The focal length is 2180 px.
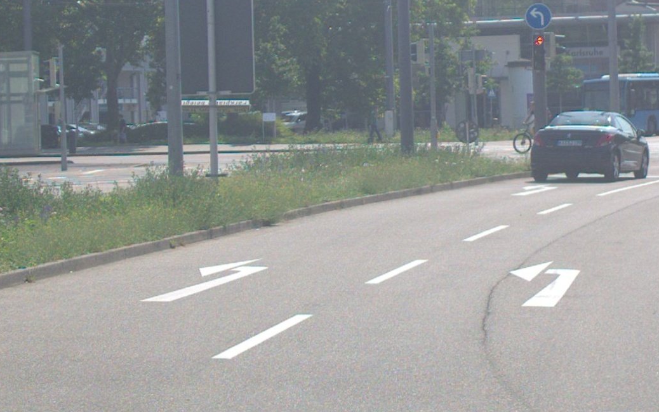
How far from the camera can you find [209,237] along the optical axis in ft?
80.5

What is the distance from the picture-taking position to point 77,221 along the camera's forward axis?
73.8 ft

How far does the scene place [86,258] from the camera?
67.8 feet

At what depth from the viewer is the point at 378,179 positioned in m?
34.7

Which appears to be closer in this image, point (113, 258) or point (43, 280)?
point (43, 280)

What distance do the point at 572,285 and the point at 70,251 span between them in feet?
15.7

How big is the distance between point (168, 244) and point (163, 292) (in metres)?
4.85

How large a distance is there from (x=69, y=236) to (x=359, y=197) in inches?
471

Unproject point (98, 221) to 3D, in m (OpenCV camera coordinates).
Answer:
(-2.31, 0.16, 21.75)

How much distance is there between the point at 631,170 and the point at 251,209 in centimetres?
1756

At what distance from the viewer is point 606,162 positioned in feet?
140

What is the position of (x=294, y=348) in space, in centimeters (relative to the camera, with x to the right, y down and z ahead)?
(-22, 90, 1396)

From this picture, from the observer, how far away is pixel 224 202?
83.8 feet

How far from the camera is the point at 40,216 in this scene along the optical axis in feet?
75.7

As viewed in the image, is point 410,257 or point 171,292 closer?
point 171,292

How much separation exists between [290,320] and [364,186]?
61.0 ft

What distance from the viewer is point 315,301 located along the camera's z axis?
17405 millimetres

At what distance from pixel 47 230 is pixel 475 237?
18.4 feet

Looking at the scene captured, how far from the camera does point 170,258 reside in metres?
22.3

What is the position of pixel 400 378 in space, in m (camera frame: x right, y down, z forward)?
(0.41, 0.98, 12.49)
